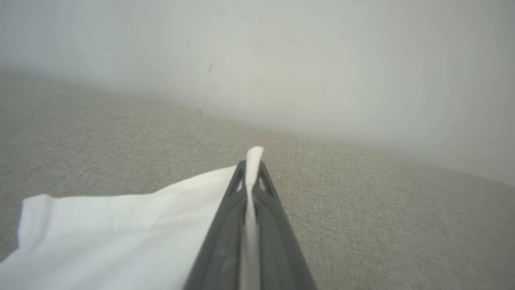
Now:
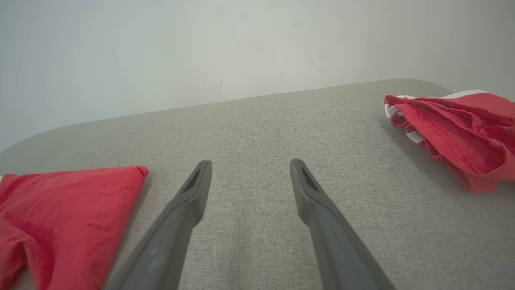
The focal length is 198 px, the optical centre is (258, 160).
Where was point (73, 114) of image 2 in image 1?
out of view
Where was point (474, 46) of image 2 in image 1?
out of view
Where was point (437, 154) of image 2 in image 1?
out of view
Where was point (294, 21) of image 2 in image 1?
out of view
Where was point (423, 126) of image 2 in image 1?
out of view
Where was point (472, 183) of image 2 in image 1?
out of view
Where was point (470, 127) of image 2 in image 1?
out of view
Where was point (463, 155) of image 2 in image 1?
out of view
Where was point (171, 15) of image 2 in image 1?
out of view
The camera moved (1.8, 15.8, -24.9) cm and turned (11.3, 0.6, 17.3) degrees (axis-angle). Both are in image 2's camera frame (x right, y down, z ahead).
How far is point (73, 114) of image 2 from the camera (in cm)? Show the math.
In image 1: out of view, so can't triangulate
Depth ~ 62.2 cm
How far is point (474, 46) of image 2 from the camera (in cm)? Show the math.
In image 1: out of view, so can't triangulate
Depth ~ 49.6 cm
